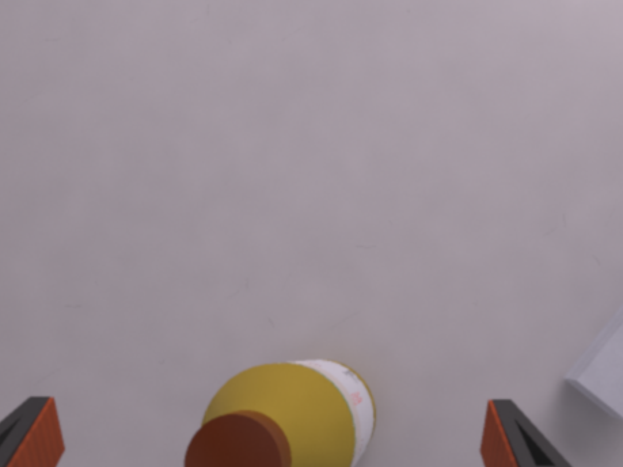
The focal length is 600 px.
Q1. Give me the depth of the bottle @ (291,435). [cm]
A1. 20 centimetres

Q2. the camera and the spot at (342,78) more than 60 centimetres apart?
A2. no

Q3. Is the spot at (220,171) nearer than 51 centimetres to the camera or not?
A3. yes

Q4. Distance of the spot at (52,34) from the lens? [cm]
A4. 41 centimetres

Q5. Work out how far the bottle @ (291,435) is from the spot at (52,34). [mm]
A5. 337 millimetres

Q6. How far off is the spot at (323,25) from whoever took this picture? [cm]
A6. 37 centimetres

